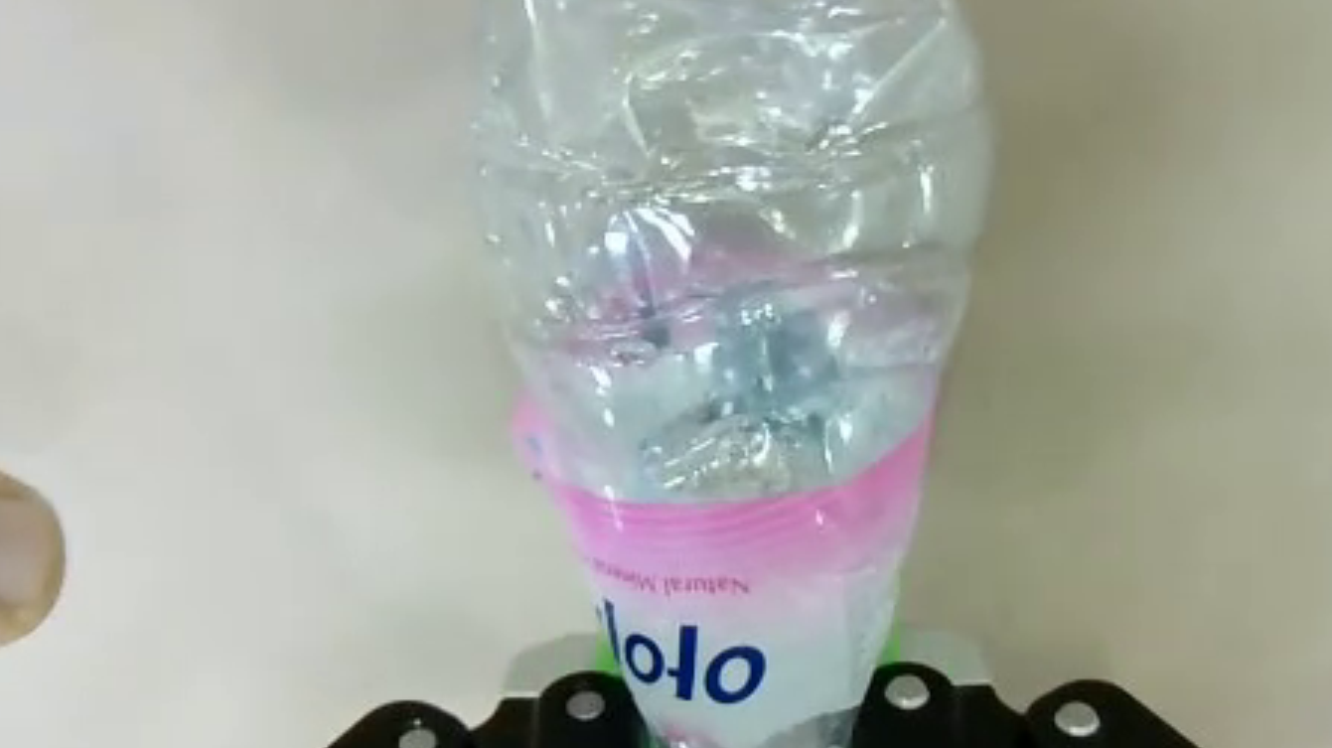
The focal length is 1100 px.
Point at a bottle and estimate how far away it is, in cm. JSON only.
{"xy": [737, 153], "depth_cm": 9.4}
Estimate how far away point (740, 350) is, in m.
0.095
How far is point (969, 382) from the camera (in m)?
0.157
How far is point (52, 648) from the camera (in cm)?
22.1
